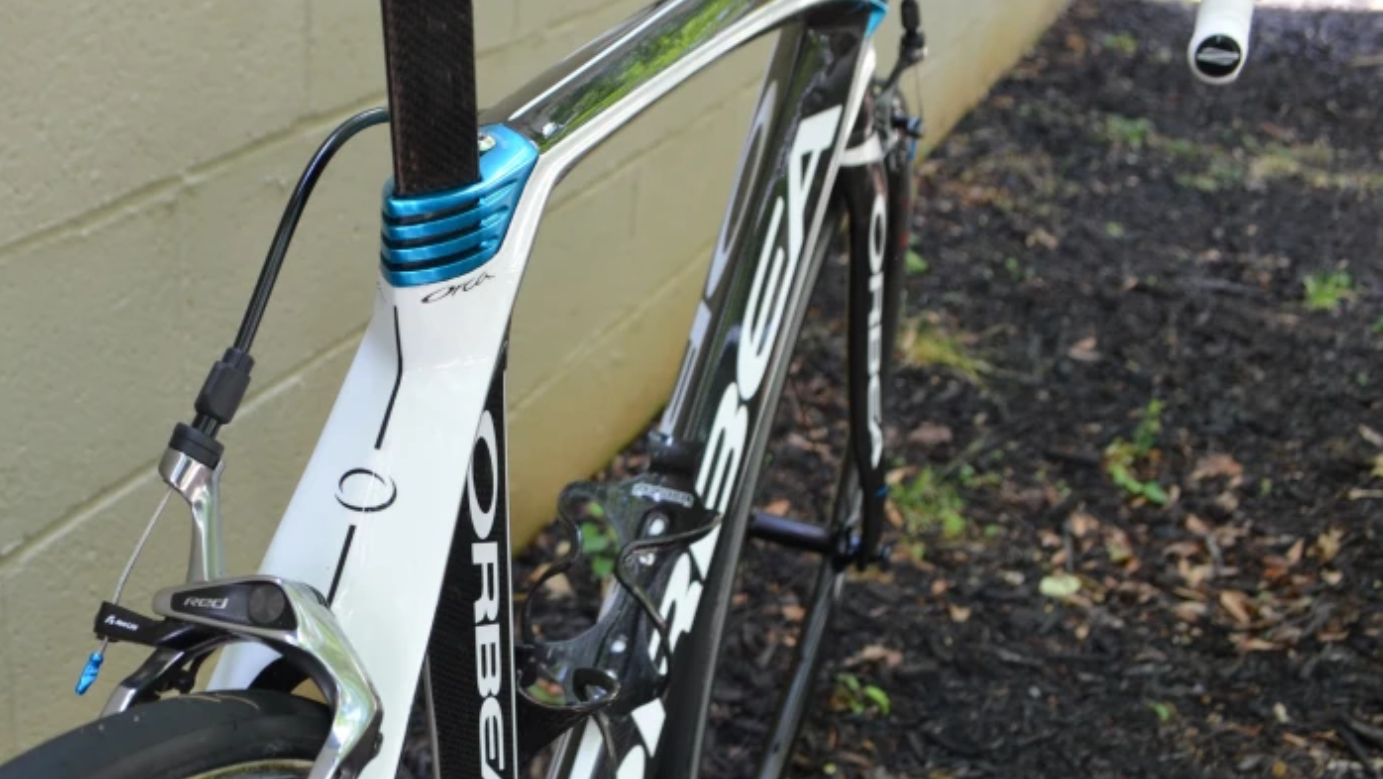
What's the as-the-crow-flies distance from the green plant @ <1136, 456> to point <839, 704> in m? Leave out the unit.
0.67

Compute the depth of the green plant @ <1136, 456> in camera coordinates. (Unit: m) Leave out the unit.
2.49

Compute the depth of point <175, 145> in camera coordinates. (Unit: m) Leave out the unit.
1.49

